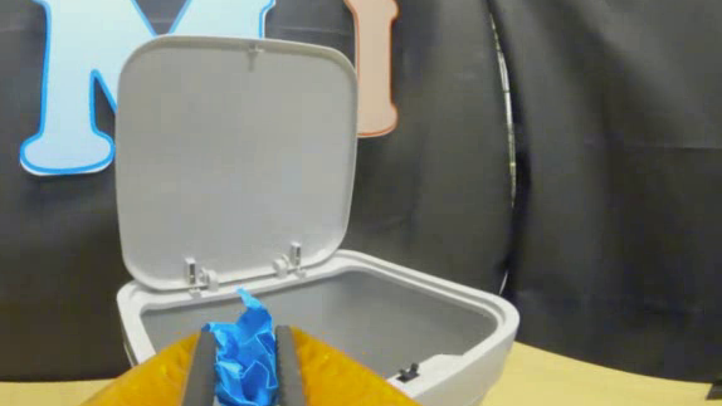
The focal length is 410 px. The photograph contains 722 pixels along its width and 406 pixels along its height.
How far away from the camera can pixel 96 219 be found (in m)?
0.462

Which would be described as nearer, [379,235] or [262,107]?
[262,107]

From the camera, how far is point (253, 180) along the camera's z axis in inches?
13.16

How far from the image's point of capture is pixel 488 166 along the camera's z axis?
1.018m

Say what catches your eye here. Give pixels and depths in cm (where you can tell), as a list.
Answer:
- blue crumpled paper (243,365): 14.1 cm
- grey garbage bin (457,327)

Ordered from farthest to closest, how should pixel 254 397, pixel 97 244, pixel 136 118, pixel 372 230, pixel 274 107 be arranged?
pixel 372 230
pixel 97 244
pixel 274 107
pixel 136 118
pixel 254 397

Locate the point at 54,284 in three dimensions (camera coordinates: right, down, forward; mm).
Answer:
(-418, 150, 438)

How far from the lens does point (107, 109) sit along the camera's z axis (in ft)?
1.422

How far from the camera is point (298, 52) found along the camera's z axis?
32.9 centimetres

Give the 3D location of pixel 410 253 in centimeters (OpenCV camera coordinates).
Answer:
(11.8, 13.1, 92.0)

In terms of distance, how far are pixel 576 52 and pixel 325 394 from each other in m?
1.001

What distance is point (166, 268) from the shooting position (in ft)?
0.968

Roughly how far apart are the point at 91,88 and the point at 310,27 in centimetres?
40.6

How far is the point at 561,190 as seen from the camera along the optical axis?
0.888 metres

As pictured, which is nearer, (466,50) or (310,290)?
(310,290)

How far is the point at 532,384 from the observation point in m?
0.574

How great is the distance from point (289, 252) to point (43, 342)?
0.442 meters

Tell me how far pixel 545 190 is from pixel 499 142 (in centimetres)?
19.7
